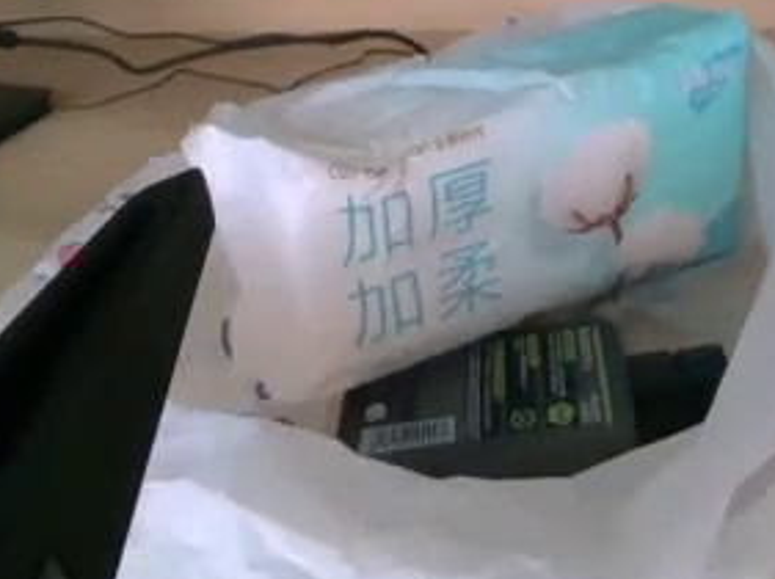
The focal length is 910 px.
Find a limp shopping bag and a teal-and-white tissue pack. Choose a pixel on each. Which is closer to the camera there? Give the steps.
Limp shopping bag: pixel (663, 569), depth ≈ 17.3 cm
Teal-and-white tissue pack: pixel (456, 191), depth ≈ 28.1 cm
Depths: 17.3 < 28.1
Closer: limp shopping bag
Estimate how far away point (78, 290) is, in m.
0.094
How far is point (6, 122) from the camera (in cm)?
68.3
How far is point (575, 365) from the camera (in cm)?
30.5
